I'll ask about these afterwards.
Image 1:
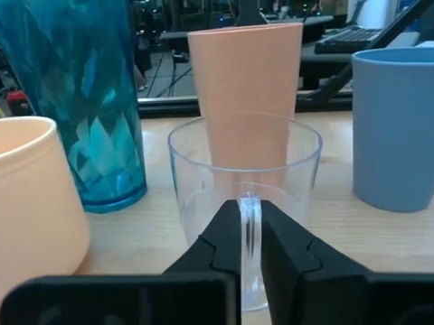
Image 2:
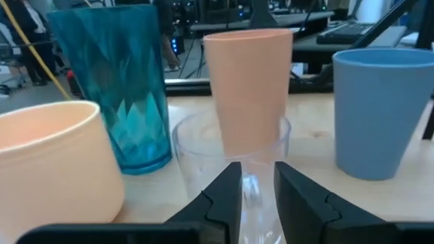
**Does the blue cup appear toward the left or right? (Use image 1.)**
right

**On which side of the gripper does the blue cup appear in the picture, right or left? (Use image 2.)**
right

